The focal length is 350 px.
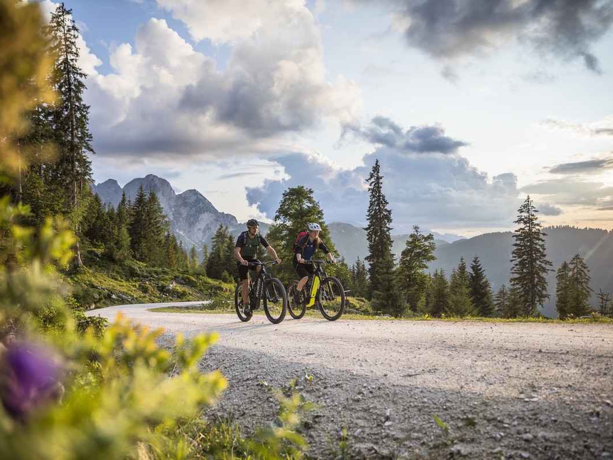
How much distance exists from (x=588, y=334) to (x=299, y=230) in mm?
24714

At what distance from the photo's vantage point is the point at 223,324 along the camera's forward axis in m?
10.1

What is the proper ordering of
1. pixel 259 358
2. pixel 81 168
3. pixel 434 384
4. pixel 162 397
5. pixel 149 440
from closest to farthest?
1. pixel 162 397
2. pixel 149 440
3. pixel 434 384
4. pixel 259 358
5. pixel 81 168

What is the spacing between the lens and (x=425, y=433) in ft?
10.4

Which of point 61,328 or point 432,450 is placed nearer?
point 432,450

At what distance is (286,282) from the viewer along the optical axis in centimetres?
2937

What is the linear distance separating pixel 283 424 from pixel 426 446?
1362mm

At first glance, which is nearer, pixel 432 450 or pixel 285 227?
pixel 432 450

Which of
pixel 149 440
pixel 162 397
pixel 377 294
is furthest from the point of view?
pixel 377 294

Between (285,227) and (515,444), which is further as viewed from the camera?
(285,227)

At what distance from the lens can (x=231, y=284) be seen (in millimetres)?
39962

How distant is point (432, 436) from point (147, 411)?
297 centimetres

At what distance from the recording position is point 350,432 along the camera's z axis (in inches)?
133

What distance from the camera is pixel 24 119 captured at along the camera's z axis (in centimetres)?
170

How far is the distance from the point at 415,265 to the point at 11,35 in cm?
4845

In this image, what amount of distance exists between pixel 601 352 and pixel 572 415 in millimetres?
2281

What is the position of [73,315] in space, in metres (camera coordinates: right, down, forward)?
(-3.90, 1.44, 5.81)

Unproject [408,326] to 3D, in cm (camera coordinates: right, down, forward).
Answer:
(238, 228, 841)

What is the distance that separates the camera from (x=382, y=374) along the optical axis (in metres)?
4.34

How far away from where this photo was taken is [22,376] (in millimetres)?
935

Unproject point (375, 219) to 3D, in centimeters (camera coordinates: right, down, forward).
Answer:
(895, -130, 4650)

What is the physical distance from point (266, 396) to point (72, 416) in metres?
3.84

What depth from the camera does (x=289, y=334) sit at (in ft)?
25.3
